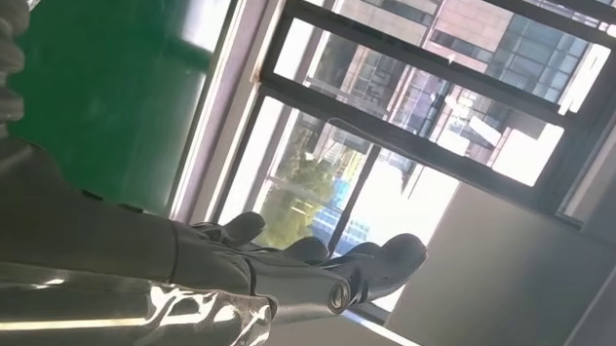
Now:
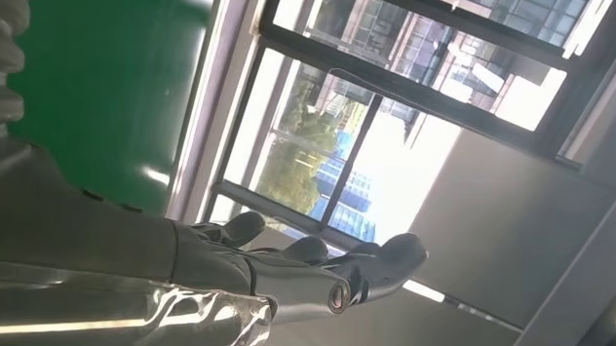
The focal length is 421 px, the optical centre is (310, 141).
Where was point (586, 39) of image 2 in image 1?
[581, 96]
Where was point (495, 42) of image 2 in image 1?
[491, 96]
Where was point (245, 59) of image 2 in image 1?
[244, 106]
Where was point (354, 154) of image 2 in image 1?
[351, 203]
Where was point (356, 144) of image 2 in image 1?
[354, 193]
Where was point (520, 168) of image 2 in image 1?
[519, 223]
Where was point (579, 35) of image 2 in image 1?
[574, 92]
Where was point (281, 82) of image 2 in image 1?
[279, 129]
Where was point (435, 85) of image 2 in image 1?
[432, 136]
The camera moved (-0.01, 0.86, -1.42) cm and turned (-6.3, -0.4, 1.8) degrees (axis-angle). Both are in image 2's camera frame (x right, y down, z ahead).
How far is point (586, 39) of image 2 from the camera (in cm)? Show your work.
Same point in image 1: (581, 96)
Lens distortion: small
Without the rotation = (581, 96) rotated by (6.3, 0.4, -1.8) degrees = (588, 39)
Parallax in x = 588 - 586 = 2 px, too small to triangulate
Depth ≈ 227.6 cm
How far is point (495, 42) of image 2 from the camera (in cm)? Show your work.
Same point in image 1: (491, 96)
Lens distortion: small
Without the rotation = (491, 96) rotated by (6.3, 0.4, -1.8) degrees = (496, 42)
Parallax in x = 496 - 495 = 1 px, too small to triangulate
Depth ≈ 242.2 cm
